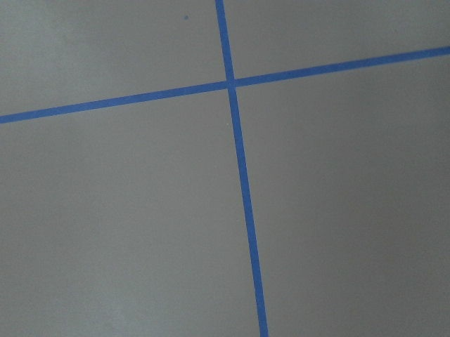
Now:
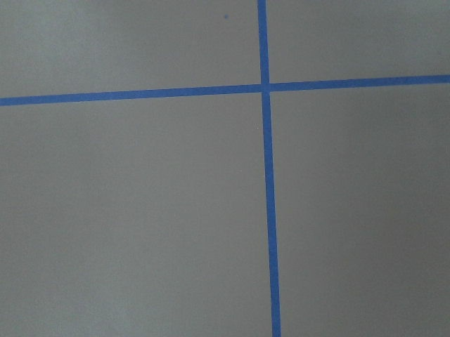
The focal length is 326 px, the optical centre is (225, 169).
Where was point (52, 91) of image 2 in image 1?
[29, 107]
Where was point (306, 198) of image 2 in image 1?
[280, 186]
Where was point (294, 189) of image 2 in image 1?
[267, 178]
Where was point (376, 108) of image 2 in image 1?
[339, 93]
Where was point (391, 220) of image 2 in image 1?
[362, 199]
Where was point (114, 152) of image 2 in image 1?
[93, 159]
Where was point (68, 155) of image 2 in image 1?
[51, 167]
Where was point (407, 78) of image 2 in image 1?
[368, 61]
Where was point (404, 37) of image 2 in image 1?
[362, 20]
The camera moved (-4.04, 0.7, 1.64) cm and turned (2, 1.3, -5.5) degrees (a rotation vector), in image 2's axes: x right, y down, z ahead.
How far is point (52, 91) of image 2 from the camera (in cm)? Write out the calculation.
Match in image 1: (29, 107)
Lens distortion: small
With the camera's turn undone = (29, 107) rotated by (-2, -1.3, 5.5) degrees = (27, 99)
Disparity in x = 27 - 52 = -25 px
Pixels from centre = 27 - 225 = -198 px
Depth = (focal length * move right - pixels from centre * move ahead) / disparity = (326 * (-4.04) - (-198) * 1.64) / (-25) = (-1317.04 - (-324.72)) / (-25) = -992.32 / (-25) = 39.7 cm
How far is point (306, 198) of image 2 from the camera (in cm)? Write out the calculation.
Match in image 1: (280, 186)
Lens distortion: small
With the camera's turn undone = (280, 186) rotated by (-2, -1.3, 5.5) degrees = (270, 202)
Disparity in x = 270 - 306 = -36 px
Pixels from centre = 270 - 225 = 45 px
Depth = (focal length * move right - pixels from centre * move ahead) / disparity = (326 * (-4.04) - 45 * 1.64) / (-36) = (-1317.04 - 73.8) / (-36) = -1390.84 / (-36) = 38.6 cm
